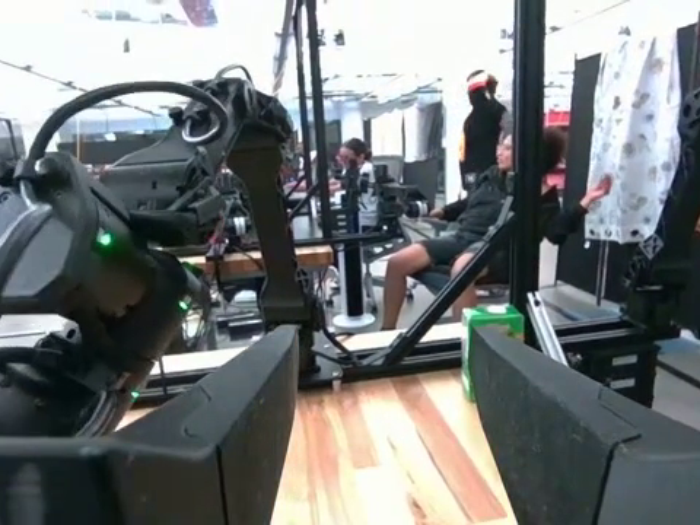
<question>Could you work out the distance between the spot at pixel (659,164) and the spot at pixel (607,53), in m? Return JSON.</question>
<answer>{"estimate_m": 0.85}</answer>
<question>Could you work out the distance between the spot at pixel (130,347) and the spot at pixel (638,63), in m? Return JSON.</question>
<answer>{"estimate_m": 3.57}</answer>
<question>Could you work out the distance between the spot at pixel (516,133) and the spot at pixel (56,37), in m? Return JSON.</question>
<answer>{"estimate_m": 5.66}</answer>
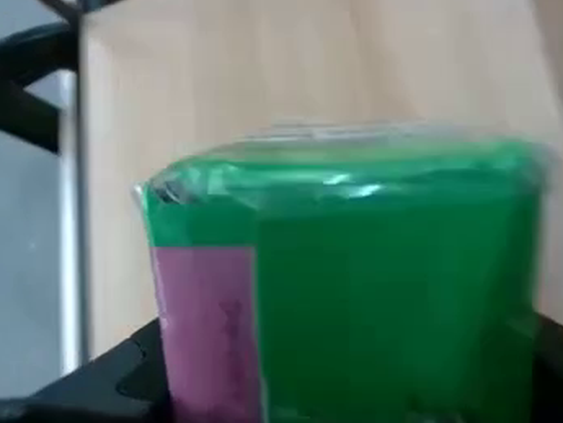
<question>Could you work out the distance between the spot at pixel (106,200) and the spot at pixel (191,89), in m? Return JSON.</question>
<answer>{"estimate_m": 0.06}</answer>
<question>Could you work out the distance between the spot at pixel (124,93) and the spot at pixel (208,146), in m? Return JSON.</question>
<answer>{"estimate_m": 0.06}</answer>
<question>Could you work out the distance between the spot at pixel (385,275) and the spot at pixel (4,369), in m? Return JSON.</question>
<answer>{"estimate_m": 1.56}</answer>
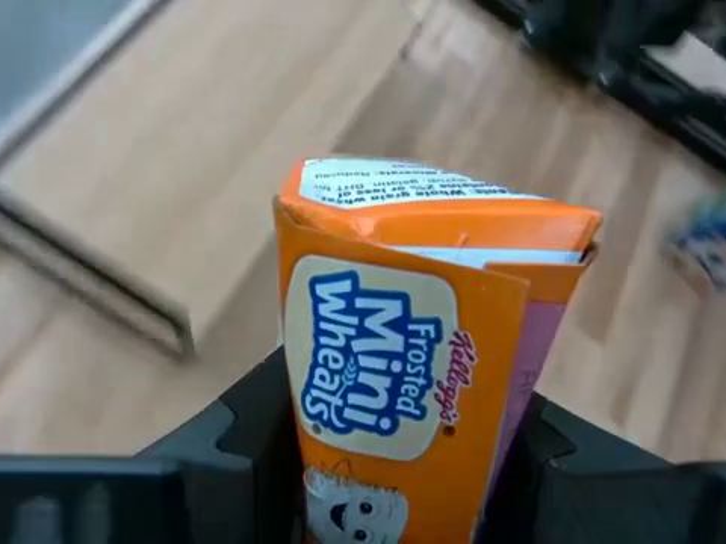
<question>Could you work out the distance between the spot at pixel (640,221) and the spot at pixel (313,479), in m? Return JSON.</question>
<answer>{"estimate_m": 0.63}</answer>
<question>Could you work out the distance between the spot at pixel (120,86) and the spot at pixel (315,475), in m? Return JSON.</question>
<answer>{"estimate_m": 0.42}</answer>
<question>Could you work out the distance between the spot at pixel (657,230) and the spot at pixel (310,102), in m? Return JSON.</question>
<answer>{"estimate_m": 0.43}</answer>
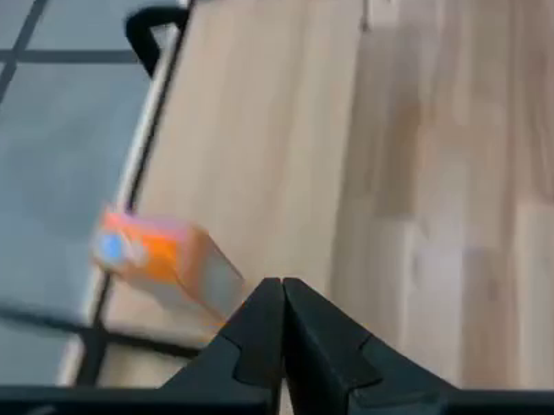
<question>Could you work out the distance between the spot at pixel (120,87) and the spot at pixel (305,111), in m? Return JSON.</question>
<answer>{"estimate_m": 1.47}</answer>
<question>Could you work out the distance between the spot at pixel (173,36) and the spot at pixel (22,101), in m? Return JSON.</question>
<answer>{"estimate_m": 1.55}</answer>
<question>Could you work out the distance between the spot at pixel (272,257) and the spot at pixel (312,2), in m? Return JSON.</question>
<answer>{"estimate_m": 0.30}</answer>
